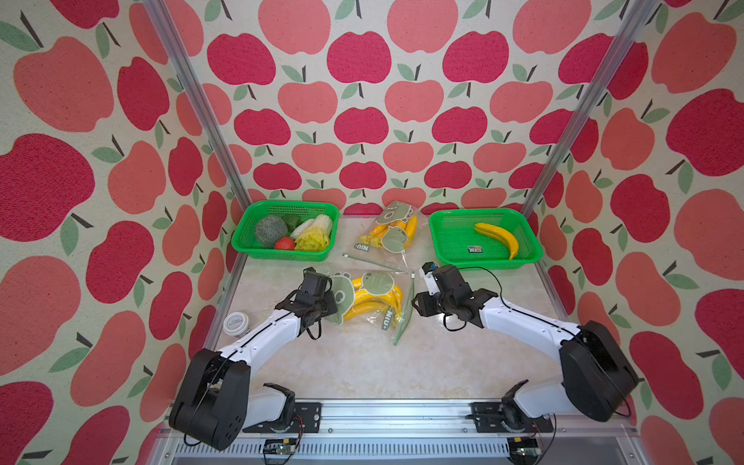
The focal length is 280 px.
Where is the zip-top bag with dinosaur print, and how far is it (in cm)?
(372, 297), 88.4 cm
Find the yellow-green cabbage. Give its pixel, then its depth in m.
(312, 235), 1.028 m
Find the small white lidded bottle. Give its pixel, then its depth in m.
(236, 324), 0.855 m
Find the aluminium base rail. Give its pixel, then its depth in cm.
(321, 433), 105.3 cm
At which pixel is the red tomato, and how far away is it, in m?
(285, 243), 1.058 m
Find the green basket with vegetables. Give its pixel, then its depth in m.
(284, 229), 1.080 m
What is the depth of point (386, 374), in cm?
83.0
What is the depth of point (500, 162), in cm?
108.2
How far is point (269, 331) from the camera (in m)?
0.540
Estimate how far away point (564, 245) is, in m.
0.996
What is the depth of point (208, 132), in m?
0.936
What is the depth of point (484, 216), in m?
1.133
